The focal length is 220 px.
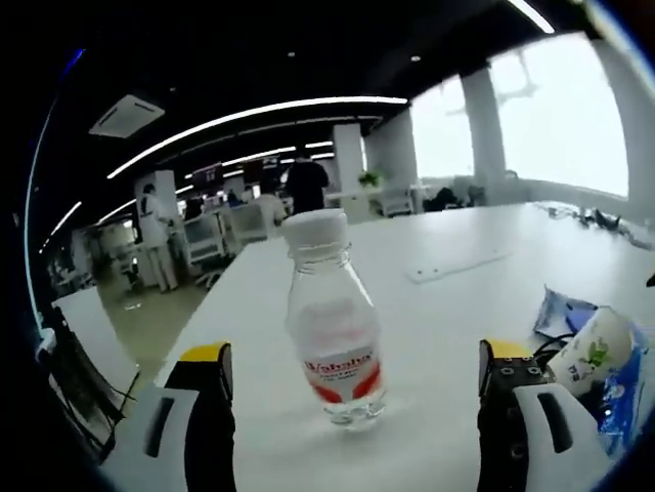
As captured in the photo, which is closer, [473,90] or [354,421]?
[354,421]

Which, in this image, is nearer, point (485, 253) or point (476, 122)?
point (485, 253)

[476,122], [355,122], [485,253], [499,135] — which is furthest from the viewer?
[355,122]

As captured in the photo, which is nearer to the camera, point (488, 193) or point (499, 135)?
point (488, 193)

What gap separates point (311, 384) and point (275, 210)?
2441 millimetres

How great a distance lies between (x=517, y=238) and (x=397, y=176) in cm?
490.1

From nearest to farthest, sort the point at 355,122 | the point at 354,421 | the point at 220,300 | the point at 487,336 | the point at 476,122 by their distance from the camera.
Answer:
the point at 354,421
the point at 487,336
the point at 220,300
the point at 476,122
the point at 355,122

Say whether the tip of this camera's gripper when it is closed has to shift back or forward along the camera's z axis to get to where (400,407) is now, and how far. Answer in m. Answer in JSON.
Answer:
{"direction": "forward", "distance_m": 0.036}

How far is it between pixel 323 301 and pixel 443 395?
0.534ft

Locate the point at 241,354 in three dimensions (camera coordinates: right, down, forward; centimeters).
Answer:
(-15.0, 14.1, 25.2)

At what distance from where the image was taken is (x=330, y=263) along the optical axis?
106mm

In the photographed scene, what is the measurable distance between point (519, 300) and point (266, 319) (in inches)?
16.45

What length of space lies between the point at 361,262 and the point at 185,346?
41.8 centimetres

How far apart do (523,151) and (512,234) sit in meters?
2.271

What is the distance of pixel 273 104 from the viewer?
2992 mm

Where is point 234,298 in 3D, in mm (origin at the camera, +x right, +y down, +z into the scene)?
(-245, 99, 414)

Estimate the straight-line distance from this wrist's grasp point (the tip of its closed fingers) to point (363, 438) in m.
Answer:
0.108

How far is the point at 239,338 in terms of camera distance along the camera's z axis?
286 mm

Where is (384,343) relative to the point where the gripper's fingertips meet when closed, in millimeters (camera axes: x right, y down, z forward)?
(46, 63, 128)

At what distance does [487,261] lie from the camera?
418 mm

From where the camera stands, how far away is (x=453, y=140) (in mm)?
2935

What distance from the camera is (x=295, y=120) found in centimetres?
422.1

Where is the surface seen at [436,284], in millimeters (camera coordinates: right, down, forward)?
(158, 58, 370)

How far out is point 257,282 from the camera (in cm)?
48.6

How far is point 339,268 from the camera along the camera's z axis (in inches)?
4.30

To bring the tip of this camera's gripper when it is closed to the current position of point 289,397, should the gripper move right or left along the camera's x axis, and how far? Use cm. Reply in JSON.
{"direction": "left", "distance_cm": 6.0}

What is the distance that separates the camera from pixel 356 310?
11.2cm
